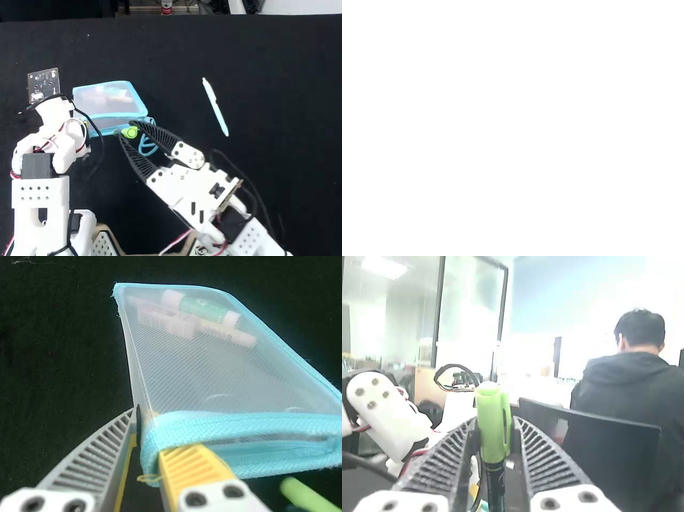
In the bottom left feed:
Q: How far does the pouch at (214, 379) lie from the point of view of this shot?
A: The depth is 20.7cm.
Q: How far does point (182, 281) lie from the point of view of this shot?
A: The depth is 28.6cm.
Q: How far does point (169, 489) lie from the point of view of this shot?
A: The depth is 8.7cm.
